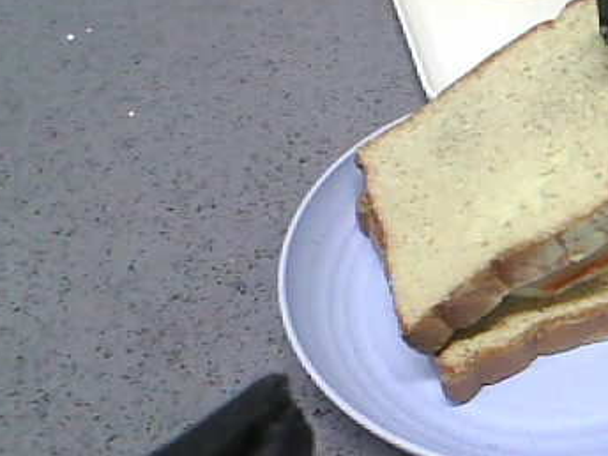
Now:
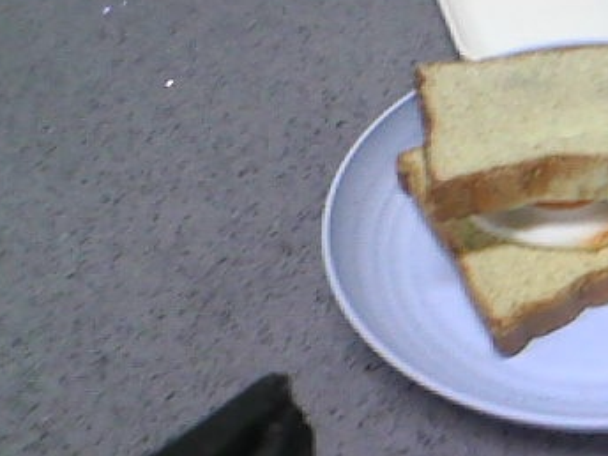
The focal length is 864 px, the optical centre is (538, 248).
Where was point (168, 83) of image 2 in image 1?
[130, 114]
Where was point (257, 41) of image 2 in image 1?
[221, 74]
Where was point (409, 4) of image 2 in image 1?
[376, 42]
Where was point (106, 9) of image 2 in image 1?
[70, 36]
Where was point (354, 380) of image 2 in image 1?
hidden
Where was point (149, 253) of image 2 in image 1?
[100, 288]
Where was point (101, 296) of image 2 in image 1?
[48, 331]
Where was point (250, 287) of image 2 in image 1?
[201, 325]
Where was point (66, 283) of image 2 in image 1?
[13, 317]
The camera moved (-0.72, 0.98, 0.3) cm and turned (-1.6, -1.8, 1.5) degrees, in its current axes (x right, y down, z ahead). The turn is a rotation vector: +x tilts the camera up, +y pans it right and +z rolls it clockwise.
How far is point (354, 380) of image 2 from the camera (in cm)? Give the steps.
In image 1: hidden, so can't triangulate
Depth by eye ~ 34.5 cm
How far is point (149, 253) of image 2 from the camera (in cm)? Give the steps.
In image 1: (100, 288)
Lens distortion: small
With the camera's turn undone = (100, 288) rotated by (1.6, 1.8, -1.5) degrees = (135, 274)
Disparity in y = 274 - 253 = 21 px
Pixels from centre = 274 - 248 = 26 px
Depth = (focal length * move down - pixels from centre * move ahead) / disparity = (864 * 0.98 - 26 * 0.3) / 21 = (846.72 - 7.8) / 21 = 838.92 / 21 = 39.9 cm
